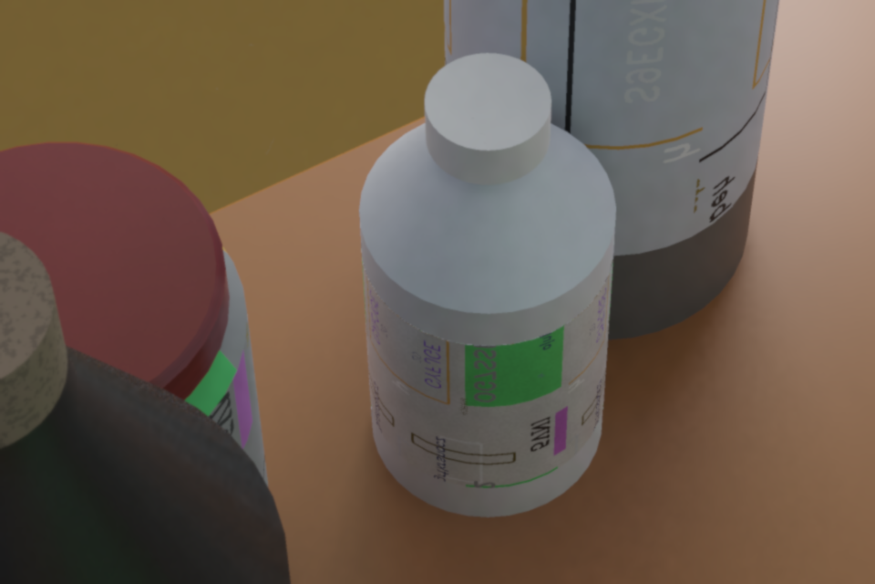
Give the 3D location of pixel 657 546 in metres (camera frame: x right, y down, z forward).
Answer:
(0.059, 0.068, 0.711)

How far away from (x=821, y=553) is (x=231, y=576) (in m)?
0.317

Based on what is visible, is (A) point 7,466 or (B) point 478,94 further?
(B) point 478,94

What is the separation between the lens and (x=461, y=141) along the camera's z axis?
0.618 meters

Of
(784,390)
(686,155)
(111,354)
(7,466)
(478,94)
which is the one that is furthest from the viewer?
(784,390)

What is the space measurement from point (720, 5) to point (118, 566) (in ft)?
0.963

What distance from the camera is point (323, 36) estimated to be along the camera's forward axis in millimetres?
2035

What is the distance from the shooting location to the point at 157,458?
1.355 ft

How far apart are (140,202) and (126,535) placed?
209 mm

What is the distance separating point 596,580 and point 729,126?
12.6 centimetres

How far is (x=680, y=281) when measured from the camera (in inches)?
29.03

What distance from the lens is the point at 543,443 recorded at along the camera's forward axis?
694 mm

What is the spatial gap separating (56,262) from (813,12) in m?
0.317

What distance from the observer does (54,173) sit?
0.608 m

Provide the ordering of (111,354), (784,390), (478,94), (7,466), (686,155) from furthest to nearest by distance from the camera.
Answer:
(784,390), (686,155), (478,94), (111,354), (7,466)

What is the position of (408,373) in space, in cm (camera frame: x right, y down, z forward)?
(-0.7, 2.1, 67.4)

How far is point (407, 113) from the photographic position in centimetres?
198.9

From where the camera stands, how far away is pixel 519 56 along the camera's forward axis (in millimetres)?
664

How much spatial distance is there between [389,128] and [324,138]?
0.161ft

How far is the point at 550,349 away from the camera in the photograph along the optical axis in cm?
66.0

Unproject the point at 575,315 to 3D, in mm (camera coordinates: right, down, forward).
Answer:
(34, 6, 656)

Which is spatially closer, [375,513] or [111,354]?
[111,354]
